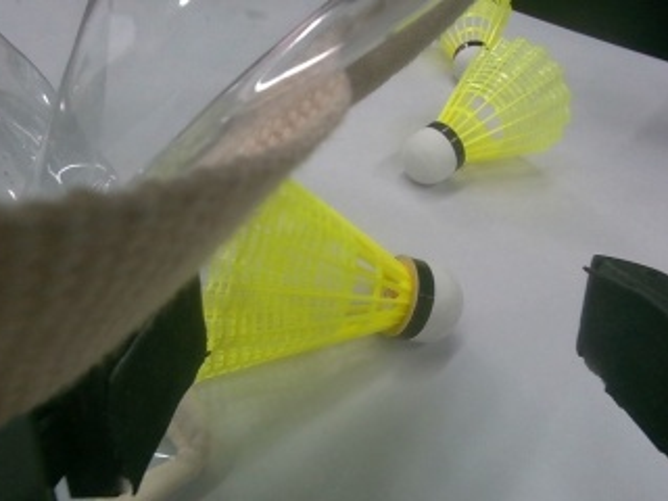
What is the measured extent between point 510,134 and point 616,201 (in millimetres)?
75

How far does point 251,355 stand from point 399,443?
0.162 feet

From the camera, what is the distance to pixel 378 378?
0.14 metres

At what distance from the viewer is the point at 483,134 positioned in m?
0.22

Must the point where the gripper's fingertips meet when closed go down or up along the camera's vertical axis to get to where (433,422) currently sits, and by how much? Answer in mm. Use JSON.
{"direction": "down", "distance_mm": 44}

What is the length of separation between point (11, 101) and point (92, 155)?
2.53 inches

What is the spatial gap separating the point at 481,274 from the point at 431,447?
0.259 feet

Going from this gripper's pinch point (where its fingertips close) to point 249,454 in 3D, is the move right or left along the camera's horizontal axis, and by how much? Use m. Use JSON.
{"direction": "left", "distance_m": 0.035}

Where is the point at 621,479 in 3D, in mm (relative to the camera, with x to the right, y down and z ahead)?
(84, 67, 130)

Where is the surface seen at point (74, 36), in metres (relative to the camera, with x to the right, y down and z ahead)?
(-0.171, -0.141, 0.301)

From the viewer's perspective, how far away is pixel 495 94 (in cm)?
21.5

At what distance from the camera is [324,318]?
0.436ft

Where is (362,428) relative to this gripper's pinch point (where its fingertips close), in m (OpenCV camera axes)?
(-0.004, 0.044, 0.018)

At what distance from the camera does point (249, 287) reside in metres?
0.13

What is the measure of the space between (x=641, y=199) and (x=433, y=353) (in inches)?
6.85

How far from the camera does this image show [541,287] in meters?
0.18

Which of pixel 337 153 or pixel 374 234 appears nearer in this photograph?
pixel 374 234

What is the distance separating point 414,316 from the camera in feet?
0.45

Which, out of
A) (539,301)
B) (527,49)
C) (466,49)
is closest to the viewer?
(539,301)

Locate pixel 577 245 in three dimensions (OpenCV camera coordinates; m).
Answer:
(0.112, -0.002, 0.206)

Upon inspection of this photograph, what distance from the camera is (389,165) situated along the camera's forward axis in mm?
235

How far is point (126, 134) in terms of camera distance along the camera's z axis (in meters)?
0.22

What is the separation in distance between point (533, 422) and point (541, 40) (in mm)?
404

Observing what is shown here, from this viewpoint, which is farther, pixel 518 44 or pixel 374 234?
pixel 518 44

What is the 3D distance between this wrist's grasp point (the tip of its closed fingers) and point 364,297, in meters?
0.02

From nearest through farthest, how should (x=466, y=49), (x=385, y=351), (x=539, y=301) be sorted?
(x=385, y=351) < (x=539, y=301) < (x=466, y=49)

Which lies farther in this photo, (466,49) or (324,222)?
(466,49)
